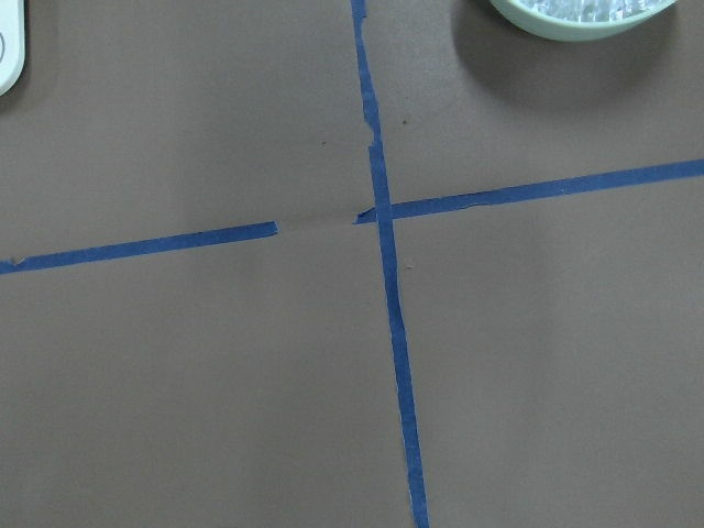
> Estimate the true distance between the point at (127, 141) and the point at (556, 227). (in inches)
11.6 inches
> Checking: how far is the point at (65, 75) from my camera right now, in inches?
14.4 inches
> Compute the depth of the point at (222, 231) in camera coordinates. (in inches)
13.6 inches
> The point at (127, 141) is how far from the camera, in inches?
14.1 inches
